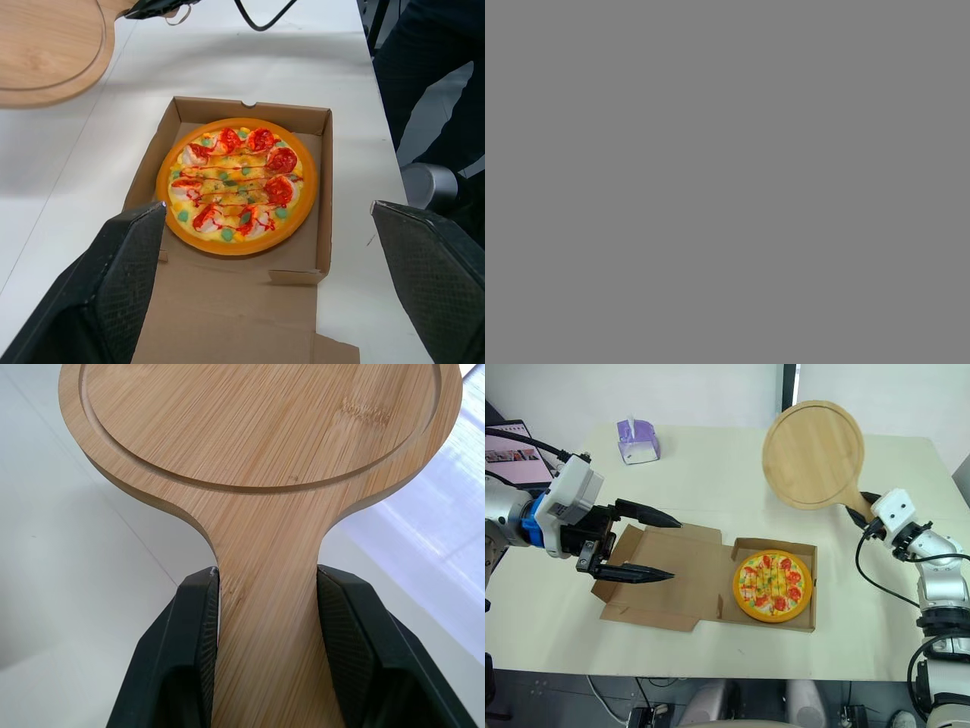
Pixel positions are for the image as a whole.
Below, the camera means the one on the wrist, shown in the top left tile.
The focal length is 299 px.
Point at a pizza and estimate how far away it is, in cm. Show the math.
Position in the image: (235, 185)
Edge pixels: (156, 186), (316, 186)
Size in pixels = 316 - 156 = 160 px
Physical size: about 16.3 cm
Depth = focal length * physical size / size in pixels = 299 * 16.3 / 160 = 30.5 cm
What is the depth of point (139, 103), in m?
0.419
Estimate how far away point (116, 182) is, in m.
0.353
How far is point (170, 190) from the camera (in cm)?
30.1
